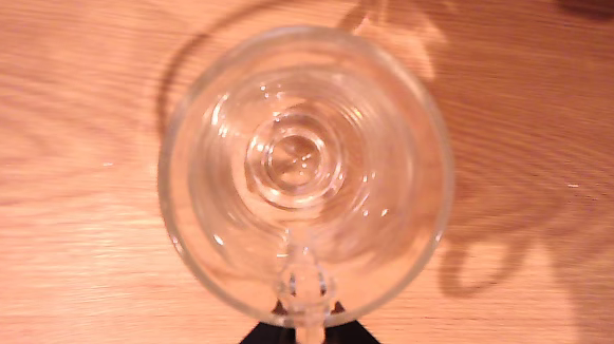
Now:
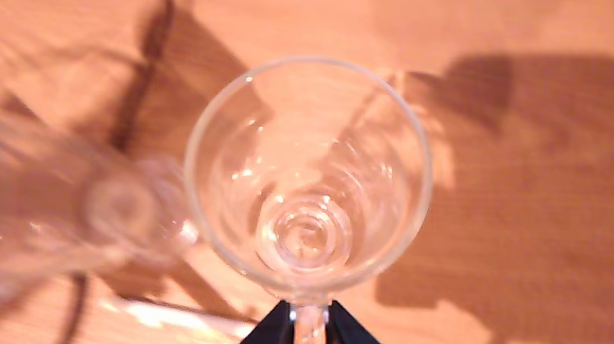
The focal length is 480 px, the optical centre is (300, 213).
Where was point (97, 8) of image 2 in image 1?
out of view
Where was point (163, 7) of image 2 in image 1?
out of view
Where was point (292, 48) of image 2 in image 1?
out of view
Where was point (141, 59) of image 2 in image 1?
out of view
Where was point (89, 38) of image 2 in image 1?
out of view
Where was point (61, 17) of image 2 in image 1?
out of view
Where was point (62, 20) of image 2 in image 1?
out of view
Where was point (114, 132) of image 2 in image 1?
out of view
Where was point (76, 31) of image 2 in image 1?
out of view
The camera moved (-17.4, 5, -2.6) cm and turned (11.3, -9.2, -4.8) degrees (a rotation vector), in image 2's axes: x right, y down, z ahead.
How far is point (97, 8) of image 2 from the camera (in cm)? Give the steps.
Same point in image 1: out of view, so can't triangulate
Estimated depth ≈ 27.4 cm
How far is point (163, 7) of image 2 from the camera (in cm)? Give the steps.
Same point in image 1: out of view, so can't triangulate
Estimated depth ≈ 27.1 cm
